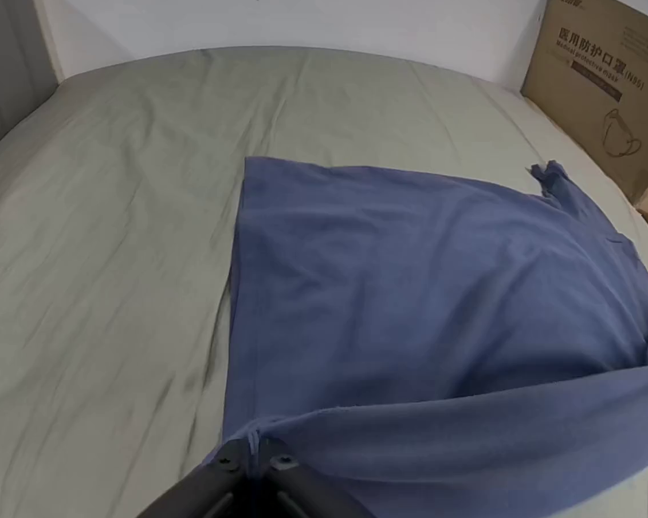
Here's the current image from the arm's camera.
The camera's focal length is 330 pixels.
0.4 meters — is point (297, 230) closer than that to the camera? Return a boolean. True
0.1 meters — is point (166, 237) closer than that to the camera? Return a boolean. False
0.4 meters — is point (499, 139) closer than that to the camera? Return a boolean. False
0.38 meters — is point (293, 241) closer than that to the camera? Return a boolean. True
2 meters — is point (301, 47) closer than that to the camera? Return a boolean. True
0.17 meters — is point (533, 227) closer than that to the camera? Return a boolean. False
